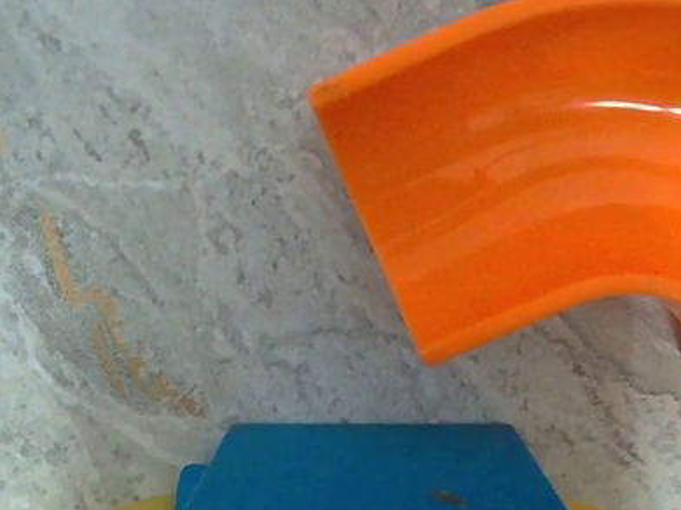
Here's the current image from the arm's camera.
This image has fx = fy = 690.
Prompt: what's the real distance the marble tabletop @ (39, 121) to the curved orange brick @ (596, 173)
Answer in cm. Tell me briefly.
Response: That's roughly 6.9 cm.

Prompt: What's the spatial distance between the spot at (184, 392) and the spot at (589, 152)? Answer in cm. Tell me briefly.
Response: roughly 5.9 cm

Prompt: Give the depth of the marble tabletop @ (39, 121) relative to the camera. Answer in cm. Tell me briefly.
Response: Somewhere near 8.9 cm.

